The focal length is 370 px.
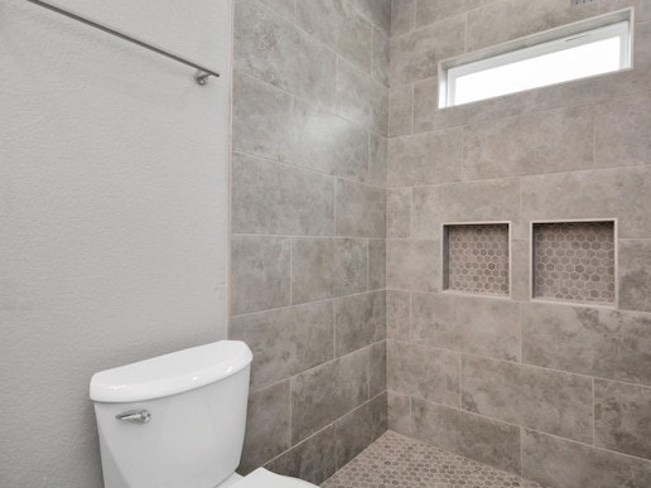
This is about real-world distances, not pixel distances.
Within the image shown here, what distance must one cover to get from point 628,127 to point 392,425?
76.4 inches

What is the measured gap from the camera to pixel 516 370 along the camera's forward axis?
5.75 ft

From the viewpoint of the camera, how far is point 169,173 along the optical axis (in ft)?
4.04

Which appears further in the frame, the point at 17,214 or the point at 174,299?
the point at 174,299

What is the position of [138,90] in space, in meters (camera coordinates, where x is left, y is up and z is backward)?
(0.55, 0.46, -1.15)

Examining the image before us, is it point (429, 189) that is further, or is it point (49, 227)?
point (429, 189)

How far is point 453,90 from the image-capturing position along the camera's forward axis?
209cm

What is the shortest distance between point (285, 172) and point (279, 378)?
0.86 m

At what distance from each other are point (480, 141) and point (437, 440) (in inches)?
64.1

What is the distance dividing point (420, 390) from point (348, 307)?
671 millimetres

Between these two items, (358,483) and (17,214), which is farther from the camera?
(358,483)

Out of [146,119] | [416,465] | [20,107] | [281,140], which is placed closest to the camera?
[20,107]

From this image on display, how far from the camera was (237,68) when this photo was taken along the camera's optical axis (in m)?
1.41

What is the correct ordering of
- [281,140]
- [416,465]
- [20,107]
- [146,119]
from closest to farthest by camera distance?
1. [20,107]
2. [146,119]
3. [281,140]
4. [416,465]

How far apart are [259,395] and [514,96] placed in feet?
5.88

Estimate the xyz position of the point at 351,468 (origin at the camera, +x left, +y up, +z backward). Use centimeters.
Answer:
(-14, -113, -189)

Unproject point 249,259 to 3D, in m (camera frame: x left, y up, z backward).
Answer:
(0.29, -0.06, -1.45)

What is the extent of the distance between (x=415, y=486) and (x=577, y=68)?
7.03 ft

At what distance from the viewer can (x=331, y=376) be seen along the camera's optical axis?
1.82 m

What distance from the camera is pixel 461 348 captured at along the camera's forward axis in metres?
1.93

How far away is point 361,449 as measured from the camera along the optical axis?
2.02 m

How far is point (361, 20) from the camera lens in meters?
2.00

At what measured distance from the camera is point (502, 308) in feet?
5.89
